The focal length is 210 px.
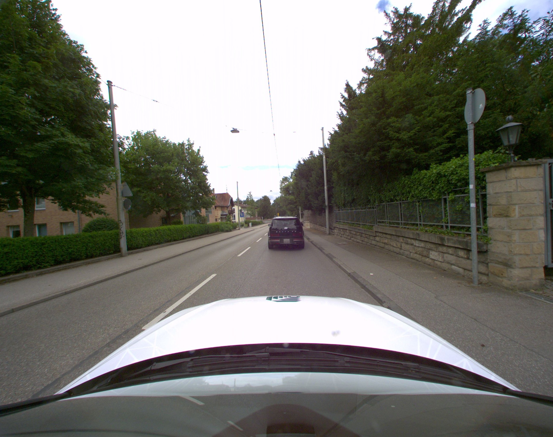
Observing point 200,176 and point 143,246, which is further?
point 200,176

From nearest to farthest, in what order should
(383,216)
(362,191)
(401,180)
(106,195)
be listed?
(401,180) < (383,216) < (362,191) < (106,195)

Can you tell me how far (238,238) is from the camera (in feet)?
66.1

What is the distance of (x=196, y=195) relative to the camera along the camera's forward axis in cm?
2271

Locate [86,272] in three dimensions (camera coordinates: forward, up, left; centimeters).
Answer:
(758, -200, 712)

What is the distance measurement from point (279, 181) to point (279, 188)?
15.2m

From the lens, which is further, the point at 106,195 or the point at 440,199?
the point at 106,195

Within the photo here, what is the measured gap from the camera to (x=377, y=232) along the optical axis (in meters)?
8.29

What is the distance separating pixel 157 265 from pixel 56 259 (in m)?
3.67

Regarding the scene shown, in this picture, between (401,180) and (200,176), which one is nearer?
(401,180)

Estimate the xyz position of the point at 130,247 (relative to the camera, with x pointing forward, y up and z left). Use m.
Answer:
(12.09, -1.73, 8.77)

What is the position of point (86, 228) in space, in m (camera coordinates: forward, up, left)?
(21.77, -1.20, 20.42)

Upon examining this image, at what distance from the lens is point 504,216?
350cm

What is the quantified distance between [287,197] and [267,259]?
43.3m

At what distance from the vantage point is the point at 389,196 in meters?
7.22

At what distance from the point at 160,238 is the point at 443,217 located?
53.1 feet

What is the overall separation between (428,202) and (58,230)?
31.7 meters

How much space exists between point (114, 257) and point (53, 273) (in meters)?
2.77

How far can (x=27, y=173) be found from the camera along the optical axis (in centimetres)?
738

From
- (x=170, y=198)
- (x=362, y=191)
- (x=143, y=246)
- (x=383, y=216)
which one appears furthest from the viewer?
(x=170, y=198)

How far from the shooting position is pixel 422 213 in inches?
224

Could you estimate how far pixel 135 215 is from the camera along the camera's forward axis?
19507 mm

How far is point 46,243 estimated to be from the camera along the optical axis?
25.5 feet
